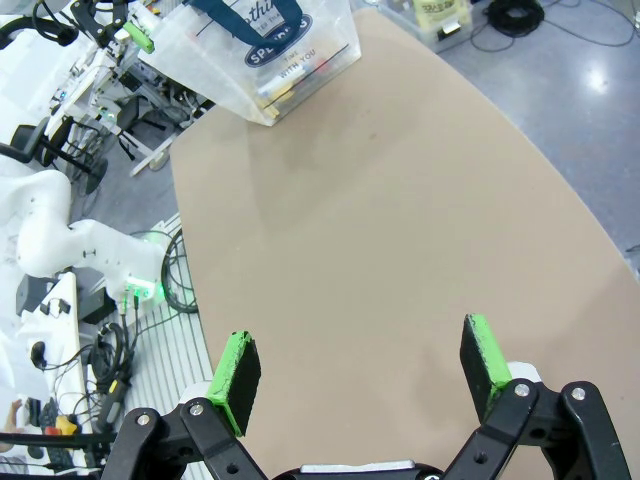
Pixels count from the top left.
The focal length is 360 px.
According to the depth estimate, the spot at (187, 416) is 3.3 in from the camera.
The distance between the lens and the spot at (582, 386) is 2.8 in.
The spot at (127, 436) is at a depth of 2.9 in.
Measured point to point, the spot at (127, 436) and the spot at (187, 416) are 0.7 in apart.
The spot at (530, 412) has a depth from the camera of 2.8 in.
